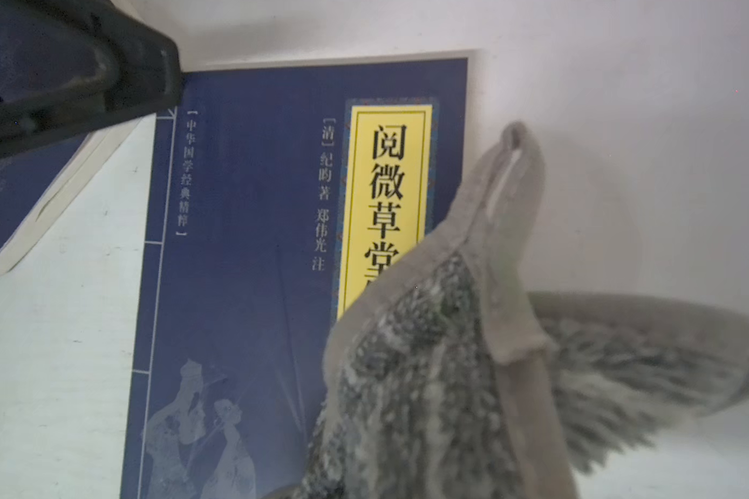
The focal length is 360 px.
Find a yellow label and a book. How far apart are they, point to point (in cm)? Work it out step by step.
Yellow label: at (390, 131), depth ≈ 13.5 cm
Book: at (307, 165), depth ≈ 14.1 cm
Offset across the image ≈ 3.4 cm
Depth offset = 14.1 − 13.5 = 0.6 cm
Total distance = √(offset across the image² + depth offset²) = √(3.4² + 0.6²) = 3.5 cm
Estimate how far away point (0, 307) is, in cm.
17.3
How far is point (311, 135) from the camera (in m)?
0.141
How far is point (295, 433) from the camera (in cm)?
13.7
